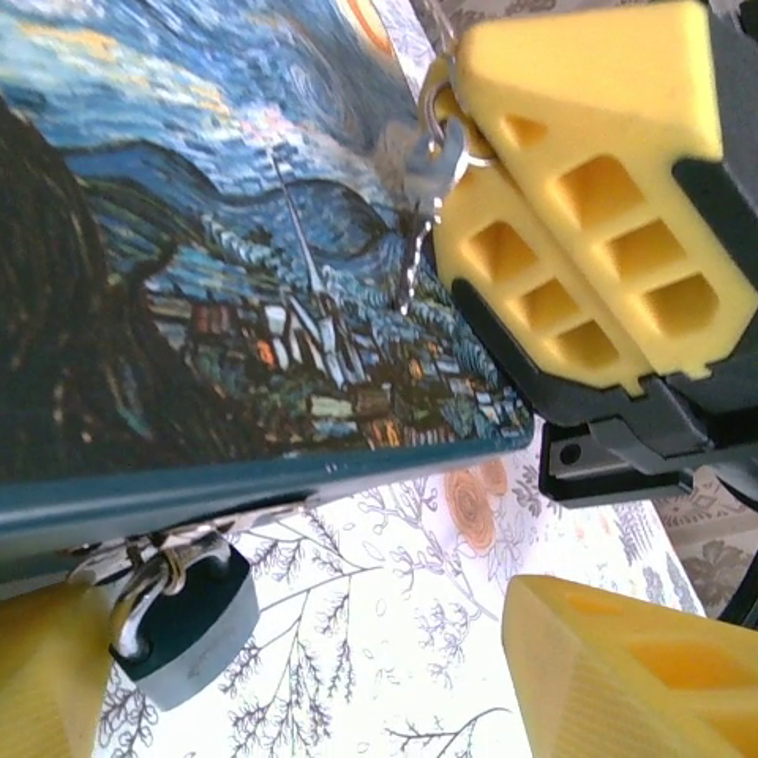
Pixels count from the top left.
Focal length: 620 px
After rotating the frame by 180°, which direction from the key @ column 420, row 166, left or right, would you look to find the padlock @ column 180, row 608?
right

Sorting the padlock @ column 180, row 608 and the key @ column 420, row 166 by pixel x in descending order, which comes first, the key @ column 420, row 166 or the padlock @ column 180, row 608?
the key

Trimming the image upward from its lower edge, which of the padlock @ column 180, row 608 or the key @ column 420, row 166 is the last to be trimmed off?
the key

